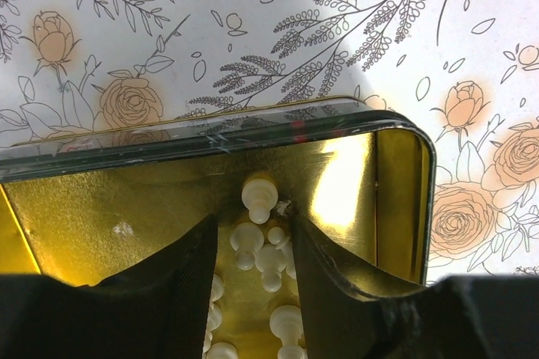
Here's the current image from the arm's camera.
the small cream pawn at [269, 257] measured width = 0.5 inches
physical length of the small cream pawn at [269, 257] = 0.8 inches
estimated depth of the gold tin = 6.0 inches
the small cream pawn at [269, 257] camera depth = 5.9 inches
